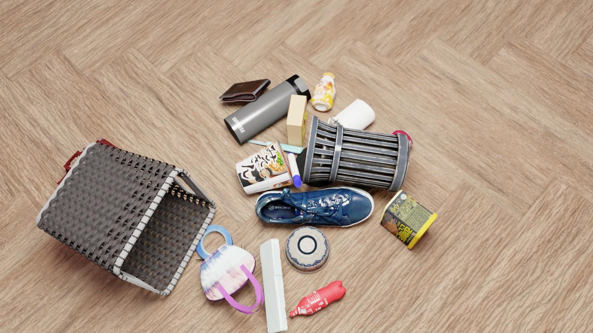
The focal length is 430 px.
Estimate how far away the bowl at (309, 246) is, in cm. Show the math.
Edge pixels: (307, 226), (307, 273)
Physical size across the view ≈ 11.4 cm
Size in pixels = 273 − 226 = 47 px
Depth = focal length × physical size / size in pixels = 430 × 11.4 / 47 = 104.3 cm
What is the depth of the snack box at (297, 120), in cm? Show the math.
Edge pixels: (299, 95), (293, 145)
Physical size across the view ≈ 13.4 cm
Size in pixels = √((299 − 293)² + (145 − 95)²) = 50 px
Depth = focal length × physical size / size in pixels = 430 × 13.4 / 50 = 115.2 cm
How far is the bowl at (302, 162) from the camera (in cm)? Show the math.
Edge pixels: (298, 154), (322, 187)
Physical size across the view ≈ 10.7 cm
Size in pixels = √((322 − 298)² + (187 − 154)²) = 41 px
Depth = focal length × physical size / size in pixels = 430 × 10.7 / 41 = 112.2 cm
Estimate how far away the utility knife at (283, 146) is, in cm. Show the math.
Edge pixels: (248, 140), (302, 151)
Physical size across the view ≈ 15.0 cm
Size in pixels = √((302 − 248)² + (151 − 140)²) = 55 px
Depth = focal length × physical size / size in pixels = 430 × 15.0 / 55 = 117.3 cm
